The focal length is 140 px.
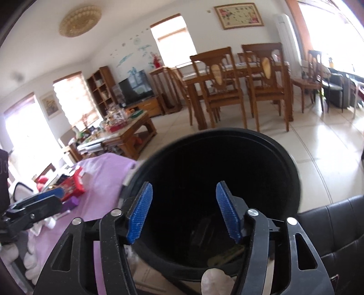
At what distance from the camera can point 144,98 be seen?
11.174 ft

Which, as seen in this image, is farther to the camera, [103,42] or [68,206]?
[103,42]

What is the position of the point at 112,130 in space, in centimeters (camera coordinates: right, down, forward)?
(-103.1, -31.9, 190.4)

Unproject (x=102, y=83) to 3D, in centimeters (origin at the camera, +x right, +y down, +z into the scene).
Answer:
(-240.7, -208.1, 341.5)

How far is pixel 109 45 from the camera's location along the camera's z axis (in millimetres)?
2901

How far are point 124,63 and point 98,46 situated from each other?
1.188m

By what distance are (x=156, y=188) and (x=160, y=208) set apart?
0.126ft

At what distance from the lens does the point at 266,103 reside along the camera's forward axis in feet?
6.967

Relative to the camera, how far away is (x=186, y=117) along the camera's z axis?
266.7cm

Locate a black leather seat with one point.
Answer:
(330, 226)

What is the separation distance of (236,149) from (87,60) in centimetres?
541.9

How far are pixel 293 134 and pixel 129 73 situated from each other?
4.052 m

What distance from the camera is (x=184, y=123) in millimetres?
2455

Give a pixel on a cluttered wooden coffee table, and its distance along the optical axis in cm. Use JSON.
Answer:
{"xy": [127, 131], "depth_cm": 179.9}

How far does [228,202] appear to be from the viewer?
0.276ft

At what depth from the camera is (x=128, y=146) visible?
5.971ft

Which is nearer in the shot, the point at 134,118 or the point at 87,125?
the point at 134,118

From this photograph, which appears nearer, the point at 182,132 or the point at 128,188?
the point at 128,188

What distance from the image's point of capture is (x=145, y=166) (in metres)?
0.262
